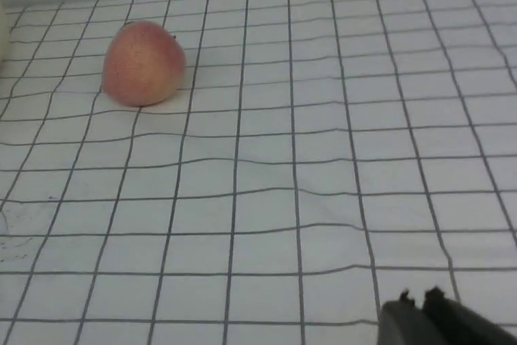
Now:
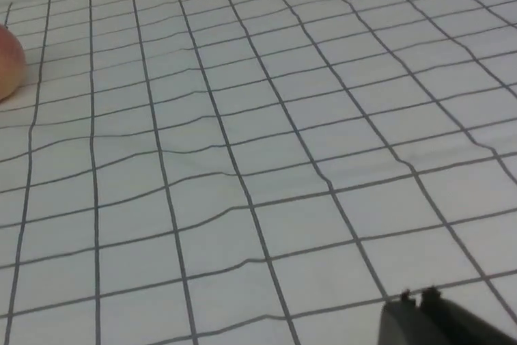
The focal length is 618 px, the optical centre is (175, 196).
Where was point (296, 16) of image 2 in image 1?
[448, 59]
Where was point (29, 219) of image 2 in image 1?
[173, 232]
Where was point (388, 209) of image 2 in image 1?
[500, 298]
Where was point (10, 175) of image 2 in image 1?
[160, 184]
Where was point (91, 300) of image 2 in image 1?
[220, 324]
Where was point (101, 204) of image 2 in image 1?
[237, 231]
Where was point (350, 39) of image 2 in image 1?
[498, 99]
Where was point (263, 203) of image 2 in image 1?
[384, 266]
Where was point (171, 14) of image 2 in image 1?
[323, 32]
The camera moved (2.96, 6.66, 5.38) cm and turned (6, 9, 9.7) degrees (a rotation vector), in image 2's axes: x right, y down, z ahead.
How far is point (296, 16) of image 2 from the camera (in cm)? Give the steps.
In image 1: (448, 59)
Lens distortion: small
Corrected for the turn = (448, 59) rotated by (-6, -9, -9.7) degrees = (316, 98)
Disparity in y = 98 - 16 = 82 px
Pixels from centre = 98 - 196 = -98 px
Depth = (focal length × move down - pixels from centre × move ahead) / disparity = (618 × 6.66 - (-98) × 5.38) / 82 = (4115.88 - (-527.24)) / 82 = 4643.12 / 82 = 56.6 cm
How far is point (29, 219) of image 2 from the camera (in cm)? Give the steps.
In image 1: (173, 232)
Lens distortion: small
Corrected for the turn = (173, 232) rotated by (-6, -9, -9.7) degrees = (87, 306)
Disparity in y = 306 - 219 = 87 px
Pixels from centre = 306 - 196 = 110 px
Depth = (focal length × move down - pixels from centre × move ahead) / disparity = (618 × 6.66 - 110 × 5.38) / 87 = (4115.88 - 591.8) / 87 = 3524.08 / 87 = 40.5 cm
